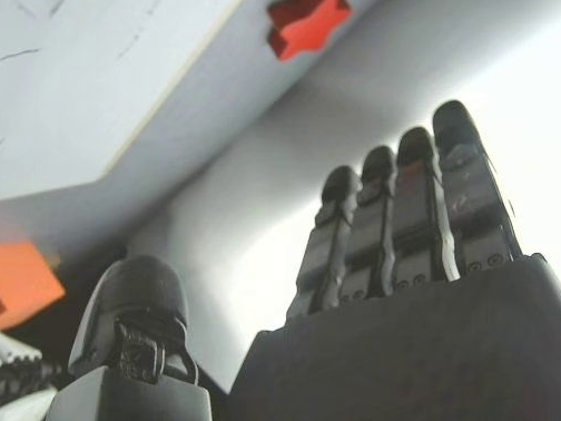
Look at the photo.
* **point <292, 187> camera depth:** 0.411 m.
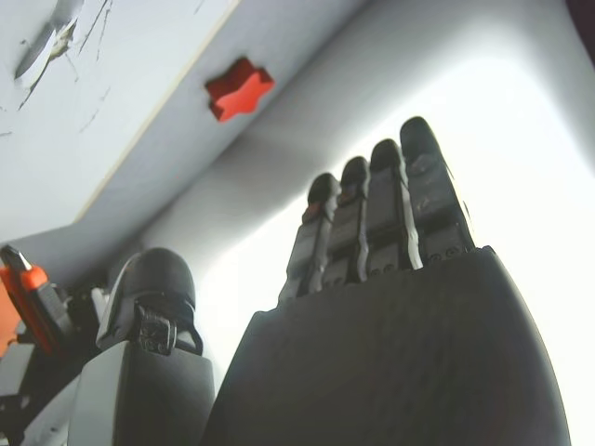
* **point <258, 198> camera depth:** 0.402 m.
